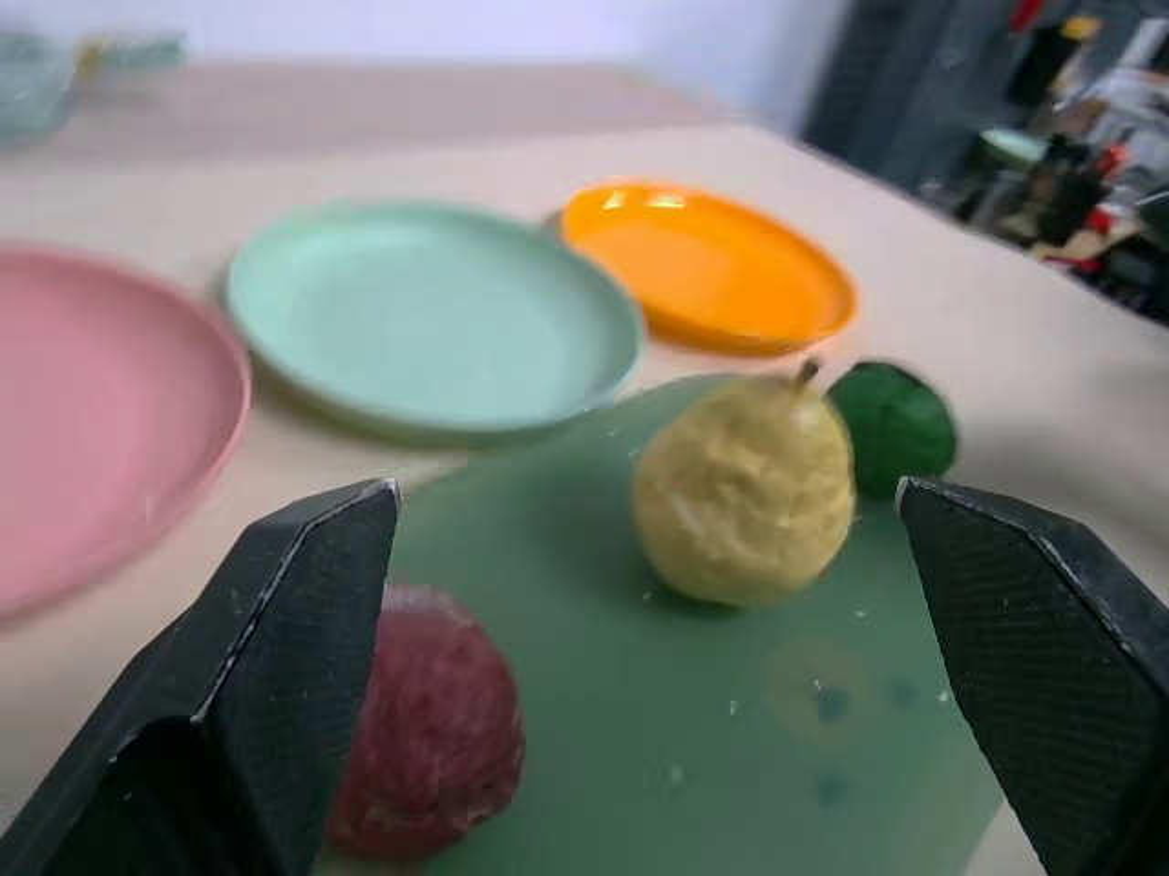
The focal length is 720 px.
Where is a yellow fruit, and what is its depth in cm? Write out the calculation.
Location: (744, 491)
Edge pixels: (643, 545), (848, 446)
Span in the image = √((848 - 643)² + (545 - 446)²) = 228 px
Real span ≈ 7.2 cm
Depth = focal length · real span / span in the image = 720 · 7.2 / 228 = 22.7 cm
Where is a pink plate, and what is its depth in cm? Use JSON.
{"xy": [123, 378], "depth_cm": 27.4}
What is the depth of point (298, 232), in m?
0.360
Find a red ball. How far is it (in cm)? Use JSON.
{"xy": [435, 758], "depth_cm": 15.1}
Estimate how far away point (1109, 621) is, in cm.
6.3
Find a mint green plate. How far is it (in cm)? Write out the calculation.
Location: (424, 318)
Edge pixels: (230, 313), (641, 325)
Span in the image = √((641 - 230)² + (325 - 313)²) = 411 px
Real span ≈ 18.7 cm
Depth = focal length · real span / span in the image = 720 · 18.7 / 411 = 32.8 cm
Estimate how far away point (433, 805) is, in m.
0.152
